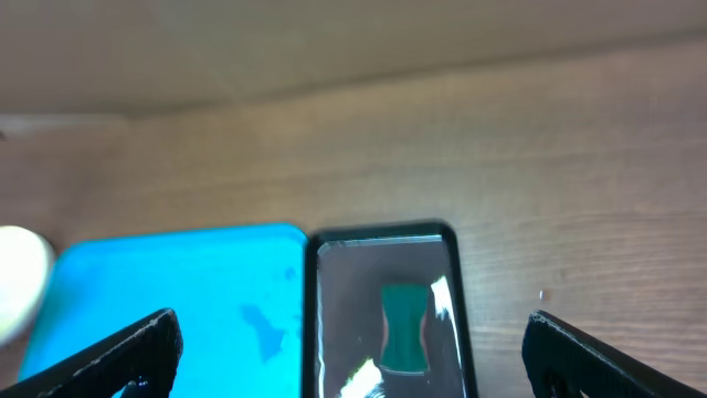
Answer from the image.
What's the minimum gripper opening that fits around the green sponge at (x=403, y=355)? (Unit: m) 0.044 m
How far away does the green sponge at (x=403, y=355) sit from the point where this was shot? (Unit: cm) 39.1 cm
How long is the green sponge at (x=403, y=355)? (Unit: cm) 9.5 cm
